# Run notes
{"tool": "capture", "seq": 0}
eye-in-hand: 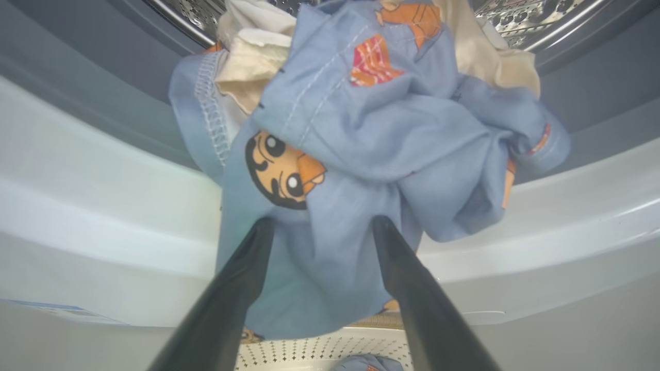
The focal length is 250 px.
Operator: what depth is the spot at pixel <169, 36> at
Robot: 4.9 inches
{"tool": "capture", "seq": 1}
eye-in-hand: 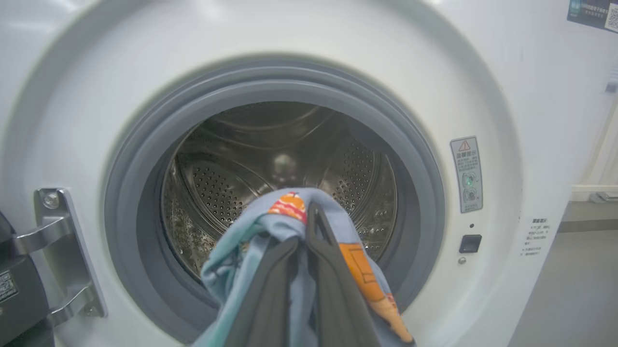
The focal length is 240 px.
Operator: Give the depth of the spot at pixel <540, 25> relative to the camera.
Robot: 6.9 inches
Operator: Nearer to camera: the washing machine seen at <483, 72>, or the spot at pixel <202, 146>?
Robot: the washing machine seen at <483, 72>
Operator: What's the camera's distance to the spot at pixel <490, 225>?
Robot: 9.8 inches
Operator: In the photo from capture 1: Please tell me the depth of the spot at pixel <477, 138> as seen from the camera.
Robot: 8.5 inches
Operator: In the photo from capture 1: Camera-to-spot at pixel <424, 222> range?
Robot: 9.4 inches
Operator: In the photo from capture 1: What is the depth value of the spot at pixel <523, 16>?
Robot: 6.8 inches
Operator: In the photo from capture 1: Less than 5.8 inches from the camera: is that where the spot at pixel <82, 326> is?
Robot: no
